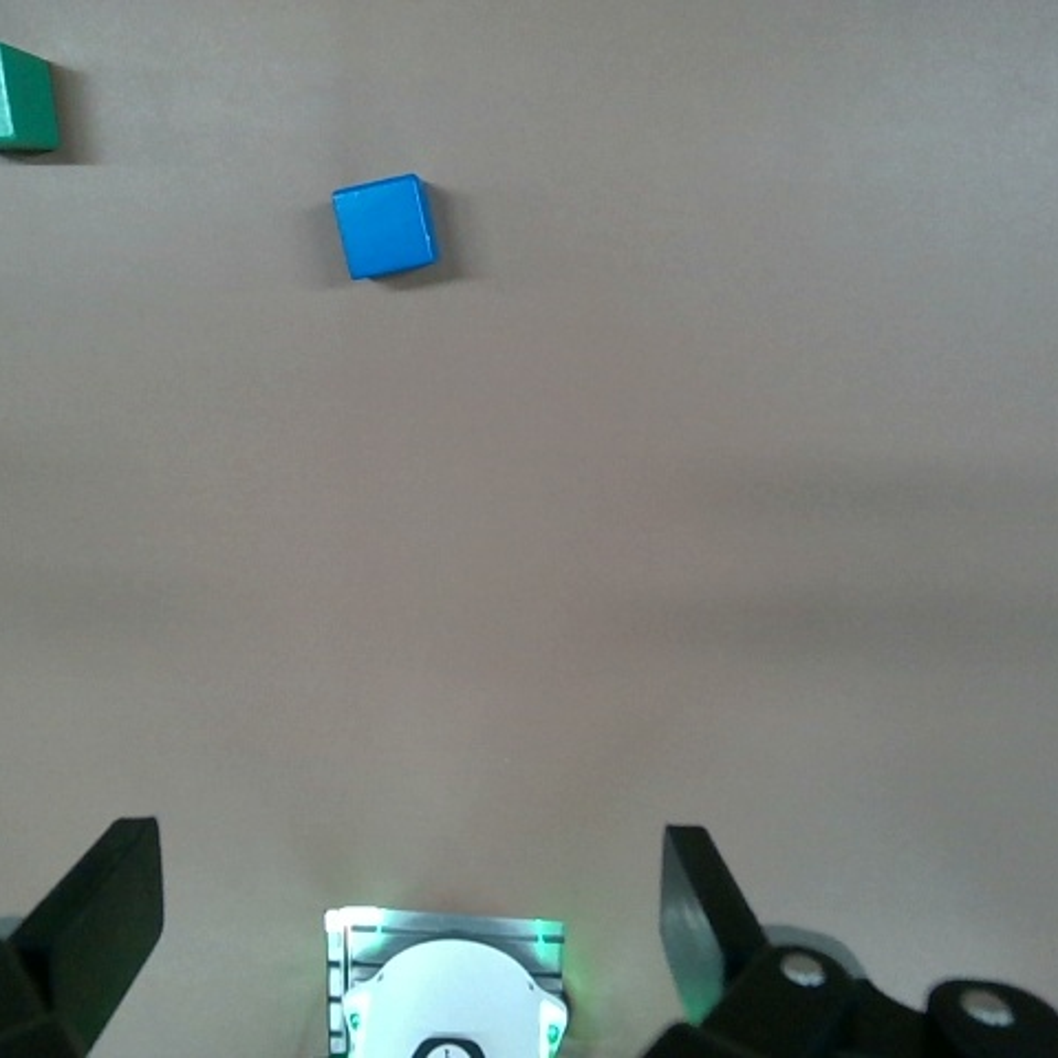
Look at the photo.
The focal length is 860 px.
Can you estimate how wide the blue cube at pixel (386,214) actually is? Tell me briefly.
The real-world width of the blue cube at pixel (386,214) is close to 5.1 cm.
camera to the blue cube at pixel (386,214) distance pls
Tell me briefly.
The estimated depth of the blue cube at pixel (386,214) from the camera is 47.7 cm.
